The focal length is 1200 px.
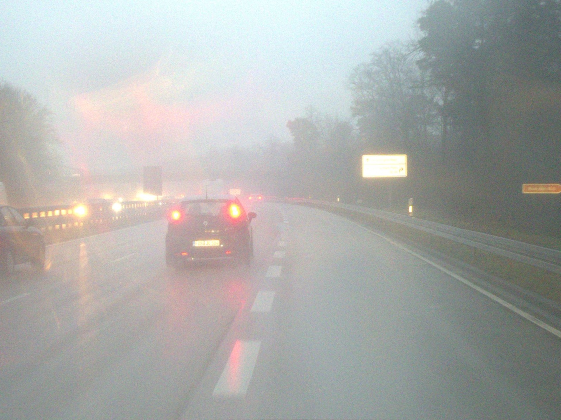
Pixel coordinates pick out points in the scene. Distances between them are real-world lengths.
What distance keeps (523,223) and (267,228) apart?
22.4m

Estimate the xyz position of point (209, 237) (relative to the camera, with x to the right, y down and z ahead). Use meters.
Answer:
(-1.32, 0.50, 22.39)

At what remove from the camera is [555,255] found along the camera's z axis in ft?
140

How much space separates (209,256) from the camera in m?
22.4

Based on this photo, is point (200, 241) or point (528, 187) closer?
point (200, 241)

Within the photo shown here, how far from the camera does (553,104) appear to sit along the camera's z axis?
139ft

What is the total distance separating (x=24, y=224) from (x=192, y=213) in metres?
3.46

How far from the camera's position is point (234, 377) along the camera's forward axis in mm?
9970

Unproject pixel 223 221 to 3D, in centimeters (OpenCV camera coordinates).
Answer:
(-106, 22, 2243)

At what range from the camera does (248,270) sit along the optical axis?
2242cm

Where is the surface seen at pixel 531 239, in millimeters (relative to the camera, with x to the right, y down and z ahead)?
(8982, 1041, 42908)

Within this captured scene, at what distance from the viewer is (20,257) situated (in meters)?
20.4

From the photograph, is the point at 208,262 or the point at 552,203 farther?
the point at 552,203

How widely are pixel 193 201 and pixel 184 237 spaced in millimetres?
700

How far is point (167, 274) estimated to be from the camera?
2233 centimetres

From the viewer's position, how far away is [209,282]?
2239cm

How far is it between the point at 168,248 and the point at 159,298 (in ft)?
3.06

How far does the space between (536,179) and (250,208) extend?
22596 millimetres

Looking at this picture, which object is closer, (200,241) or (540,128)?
(200,241)

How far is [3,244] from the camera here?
20.3 meters

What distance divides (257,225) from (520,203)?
73.0ft
